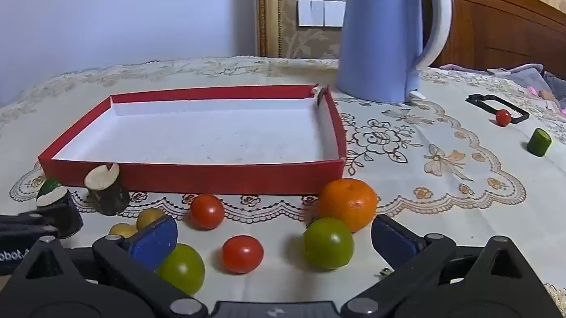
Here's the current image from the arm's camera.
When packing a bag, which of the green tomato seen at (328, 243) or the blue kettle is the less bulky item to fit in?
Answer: the green tomato
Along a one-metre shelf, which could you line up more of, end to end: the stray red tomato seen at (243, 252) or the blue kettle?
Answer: the stray red tomato
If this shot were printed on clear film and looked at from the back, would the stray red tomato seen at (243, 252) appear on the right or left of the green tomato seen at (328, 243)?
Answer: right
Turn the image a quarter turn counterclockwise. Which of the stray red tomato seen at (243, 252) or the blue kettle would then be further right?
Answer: the stray red tomato
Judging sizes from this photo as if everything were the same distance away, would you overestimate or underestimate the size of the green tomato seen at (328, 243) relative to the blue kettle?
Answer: overestimate
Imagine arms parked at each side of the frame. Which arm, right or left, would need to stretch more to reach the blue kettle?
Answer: left
